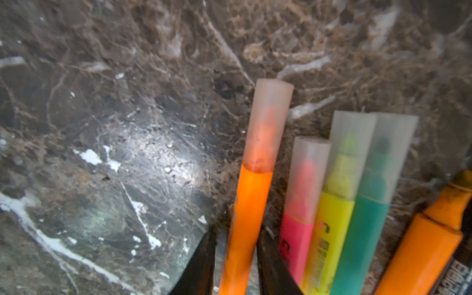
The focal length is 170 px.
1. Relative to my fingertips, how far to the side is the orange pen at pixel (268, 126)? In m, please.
0.013 right
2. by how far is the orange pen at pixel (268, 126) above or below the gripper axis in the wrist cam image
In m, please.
0.064 up
